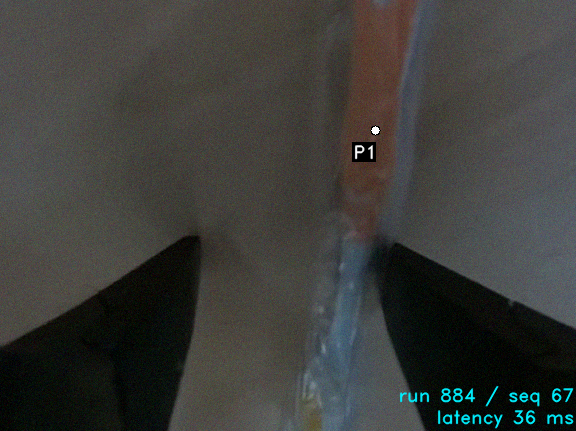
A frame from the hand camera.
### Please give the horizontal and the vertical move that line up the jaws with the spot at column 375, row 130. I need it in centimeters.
Jog 1.5 centimetres right and 3.4 centimetres up.

